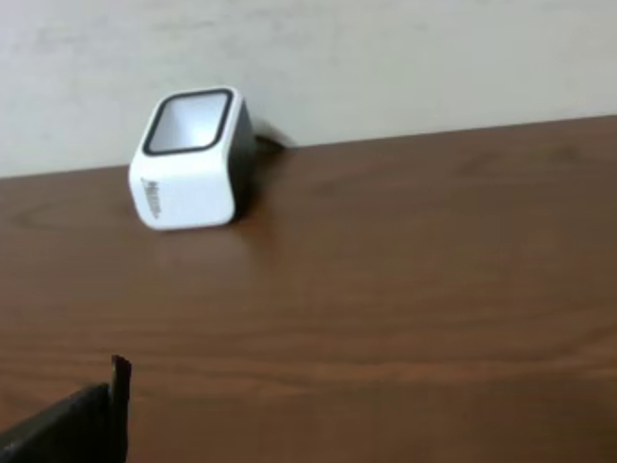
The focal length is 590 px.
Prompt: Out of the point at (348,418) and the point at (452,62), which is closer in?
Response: The point at (348,418).

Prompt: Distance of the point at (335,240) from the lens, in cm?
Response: 46.6 cm.

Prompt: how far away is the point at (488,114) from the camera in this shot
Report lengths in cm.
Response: 57.3 cm.

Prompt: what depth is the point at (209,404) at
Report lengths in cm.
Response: 34.9 cm.

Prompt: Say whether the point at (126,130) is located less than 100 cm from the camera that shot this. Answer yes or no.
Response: Yes.

